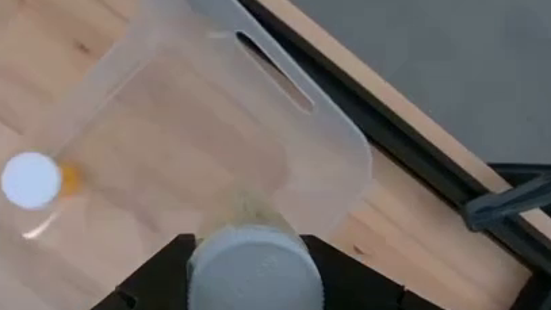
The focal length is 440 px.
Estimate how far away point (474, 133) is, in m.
1.22
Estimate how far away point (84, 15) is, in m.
0.27
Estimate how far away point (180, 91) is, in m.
0.28
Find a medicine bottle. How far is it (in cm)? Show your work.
Position in the image: (255, 293)
Opposite edges: (190, 276), (320, 276)
Apparent size = 320 - 190 = 130 px
Actual size ≈ 2.5 cm
Depth = focal length * actual size / apparent size = 440 * 2.5 / 130 = 8.5 cm
